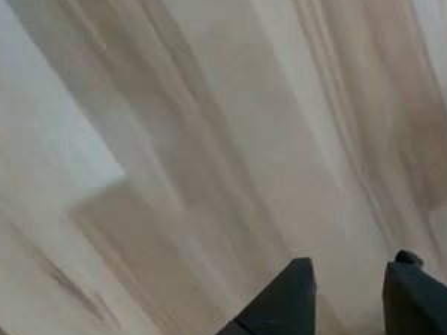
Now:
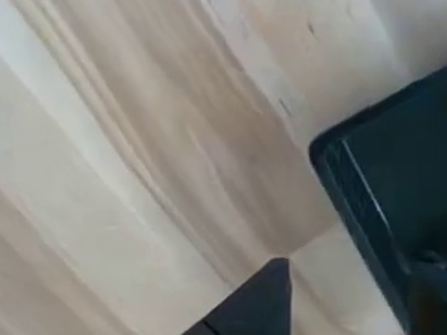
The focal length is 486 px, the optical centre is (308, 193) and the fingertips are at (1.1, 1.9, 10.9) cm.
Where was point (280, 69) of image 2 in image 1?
out of view
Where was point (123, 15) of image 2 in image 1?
[364, 15]
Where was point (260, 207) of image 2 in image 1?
[418, 173]
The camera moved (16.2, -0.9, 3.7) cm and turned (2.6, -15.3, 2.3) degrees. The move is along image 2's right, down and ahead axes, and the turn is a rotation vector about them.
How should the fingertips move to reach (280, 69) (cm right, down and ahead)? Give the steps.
Same point in image 1: out of view, so can't triangulate
Depth ~ 20.9 cm
Right of the camera = (x - centre x) * depth / focal length = (280 - 308) * 20.9 / 486 = -1.2 cm
Down from the camera = (y - centre y) * depth / focal length = (69 - 193) * 20.9 / 486 = -5.3 cm
From the fingertips = (right, down, depth) - fingertips = (-1.2, -5.3, 20.9) - (1.1, 1.9, 10.9) = (-2.3, -7.2, 10.0) cm
If I closed now, would that point be between the fingertips? no
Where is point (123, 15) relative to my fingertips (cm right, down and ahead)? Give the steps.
Same point in image 1: (364, 15)
Lens distortion: small
Corrected for the turn = (364, 15) rotated by (-2.6, 15.3, -2.3) degrees = (494, 24)
Shift in x = 494 - 123 = 371 px
Pixels from centre = 494 - 308 = 186 px
Depth = (focal length * move right - pixels from centre * move ahead) / shift = (486 * 16.2 - 186 * 3.7) / 371 = (7873.2 - 688.2) / 371 = 7185 / 371 = 19.4 cm
Right of the camera = (x - centre x) * depth / focal length = (123 - 308) * 19.4 / 486 = -7.4 cm
Down from the camera = (y - centre y) * depth / focal length = (15 - 193) * 19.4 / 486 = -7.1 cm
From the fingertips = (right, down, depth) - fingertips = (-7.4, -7.1, 19.4) - (1.1, 1.9, 10.9) = (-8.5, -9.0, 8.5) cm
If I closed now, would that point be between the fingertips? no
